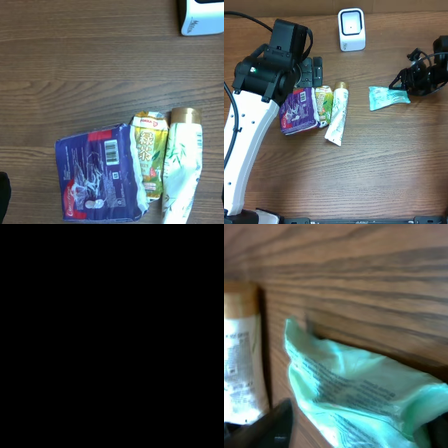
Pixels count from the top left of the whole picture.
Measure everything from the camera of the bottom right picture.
(1) Measure the gap from the fingertips to the gold cap seen at [232, 299]. In mm, please. No need to be exact.
Solution: The separation between the fingertips and the gold cap seen at [232, 299] measures 161 mm.
(2) Sideways adjustment for the packet seen at [365, 392]? In mm, please. No need to be exact.
Solution: Measured left/right from the fingertips, the packet seen at [365, 392] sits 4 mm to the right.
